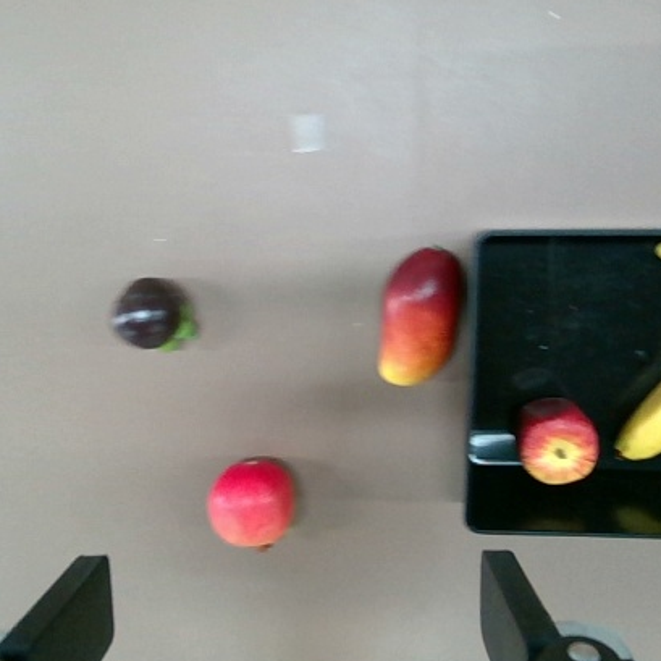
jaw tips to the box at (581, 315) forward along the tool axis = 39 centimetres
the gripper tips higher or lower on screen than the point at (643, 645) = higher
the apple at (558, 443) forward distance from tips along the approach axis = 35 centimetres
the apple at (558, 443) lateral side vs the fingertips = right
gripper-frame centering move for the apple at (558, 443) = 19 centimetres right, 6 centimetres down
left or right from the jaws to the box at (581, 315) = right
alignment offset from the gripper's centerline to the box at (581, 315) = 22 centimetres right, 4 centimetres up
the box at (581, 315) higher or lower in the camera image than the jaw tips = higher
